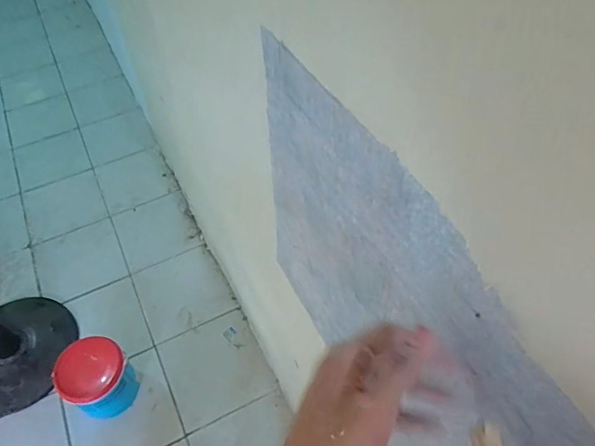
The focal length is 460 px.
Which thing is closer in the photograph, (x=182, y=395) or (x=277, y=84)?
(x=277, y=84)

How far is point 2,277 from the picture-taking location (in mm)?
1601

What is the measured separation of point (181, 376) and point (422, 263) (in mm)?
1267

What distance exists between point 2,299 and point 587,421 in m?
1.75

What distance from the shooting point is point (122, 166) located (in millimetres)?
1892

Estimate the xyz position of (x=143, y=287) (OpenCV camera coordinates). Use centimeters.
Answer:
(-53.9, 22.7, 160.8)

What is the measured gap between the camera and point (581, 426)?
237mm

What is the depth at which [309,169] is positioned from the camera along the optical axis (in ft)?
1.47

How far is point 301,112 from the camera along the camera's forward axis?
408 mm

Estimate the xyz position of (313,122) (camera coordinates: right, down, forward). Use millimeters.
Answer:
(13, -86, 395)

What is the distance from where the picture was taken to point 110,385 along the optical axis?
1.21m

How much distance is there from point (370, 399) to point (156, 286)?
4.770 feet

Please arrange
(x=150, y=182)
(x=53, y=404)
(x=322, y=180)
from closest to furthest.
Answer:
1. (x=322, y=180)
2. (x=53, y=404)
3. (x=150, y=182)

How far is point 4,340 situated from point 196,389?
0.62 metres

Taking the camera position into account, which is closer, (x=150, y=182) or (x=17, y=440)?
(x=17, y=440)

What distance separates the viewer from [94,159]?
1.93 meters

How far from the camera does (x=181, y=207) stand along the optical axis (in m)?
1.80

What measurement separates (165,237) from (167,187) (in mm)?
239

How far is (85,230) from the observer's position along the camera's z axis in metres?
1.71

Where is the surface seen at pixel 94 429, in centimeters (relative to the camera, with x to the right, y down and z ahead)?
(-58.6, 59.5, 132.0)

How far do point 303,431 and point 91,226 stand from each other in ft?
5.41

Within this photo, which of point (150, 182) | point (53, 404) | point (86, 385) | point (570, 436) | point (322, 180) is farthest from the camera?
point (150, 182)
